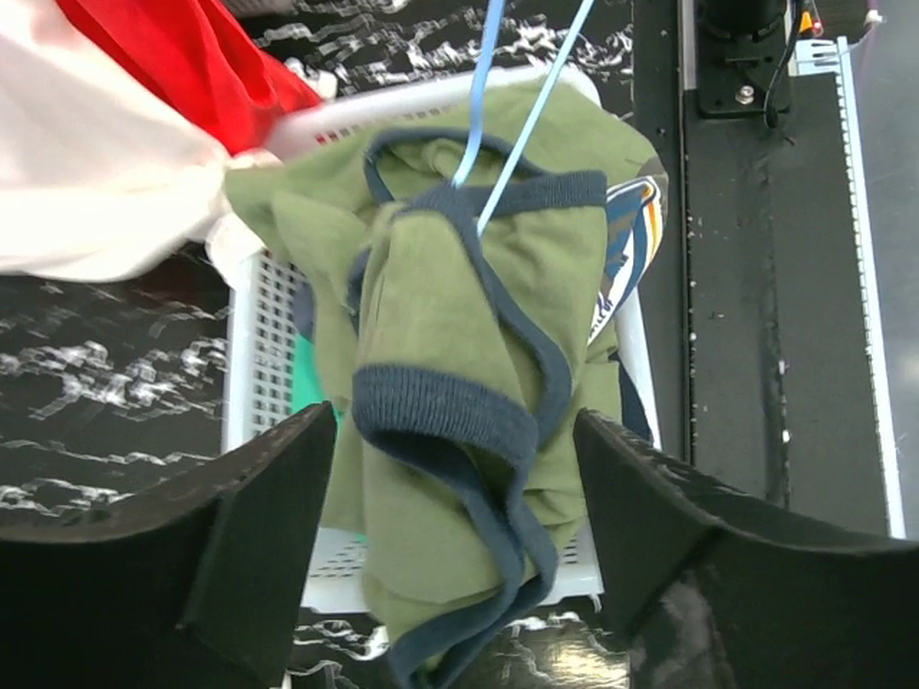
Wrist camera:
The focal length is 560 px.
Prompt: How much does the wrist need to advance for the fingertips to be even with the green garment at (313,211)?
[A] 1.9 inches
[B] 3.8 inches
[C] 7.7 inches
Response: C

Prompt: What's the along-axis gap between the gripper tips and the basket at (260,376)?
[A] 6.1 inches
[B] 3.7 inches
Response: A

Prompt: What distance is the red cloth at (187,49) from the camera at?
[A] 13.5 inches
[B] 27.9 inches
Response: A

